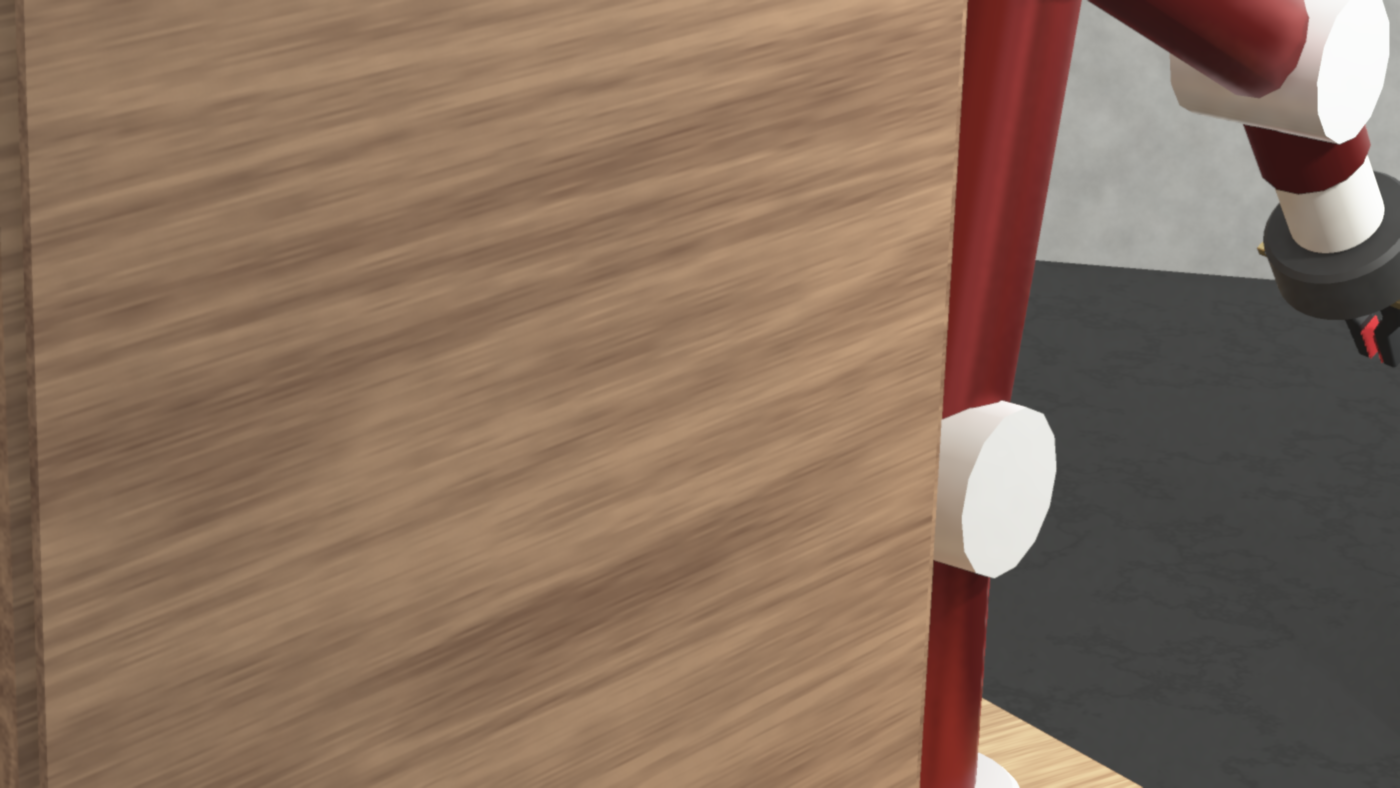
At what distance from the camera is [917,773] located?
1378 millimetres

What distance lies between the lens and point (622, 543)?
46.54 inches

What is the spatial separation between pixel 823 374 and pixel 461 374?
19.9 centimetres

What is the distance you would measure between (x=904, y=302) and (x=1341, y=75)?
45.7 centimetres

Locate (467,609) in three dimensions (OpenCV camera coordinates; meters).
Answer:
(-0.075, 0.069, 1.125)

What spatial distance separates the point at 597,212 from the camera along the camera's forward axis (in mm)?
1129

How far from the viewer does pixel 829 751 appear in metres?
1.316

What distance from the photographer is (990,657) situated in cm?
336.6

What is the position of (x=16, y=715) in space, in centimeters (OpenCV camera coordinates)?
(-19.3, 9.1, 98.2)

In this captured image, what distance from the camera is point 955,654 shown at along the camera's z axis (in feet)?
4.894

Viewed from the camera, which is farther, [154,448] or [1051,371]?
[1051,371]

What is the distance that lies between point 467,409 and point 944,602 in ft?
1.402

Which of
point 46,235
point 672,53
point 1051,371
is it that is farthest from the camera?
point 1051,371

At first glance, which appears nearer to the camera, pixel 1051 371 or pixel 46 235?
pixel 46 235

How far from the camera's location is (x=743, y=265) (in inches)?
47.21

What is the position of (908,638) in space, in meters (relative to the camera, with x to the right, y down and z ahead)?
(0.080, 0.094, 1.342)

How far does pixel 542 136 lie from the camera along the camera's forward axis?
109.8cm

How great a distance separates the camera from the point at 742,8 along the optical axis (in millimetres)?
1164

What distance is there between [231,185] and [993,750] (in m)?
0.749

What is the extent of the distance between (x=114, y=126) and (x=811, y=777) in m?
0.464

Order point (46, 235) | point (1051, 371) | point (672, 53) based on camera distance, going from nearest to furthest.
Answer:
point (46, 235), point (672, 53), point (1051, 371)

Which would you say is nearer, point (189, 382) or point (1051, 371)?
point (189, 382)

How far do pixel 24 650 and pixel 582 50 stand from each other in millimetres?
267
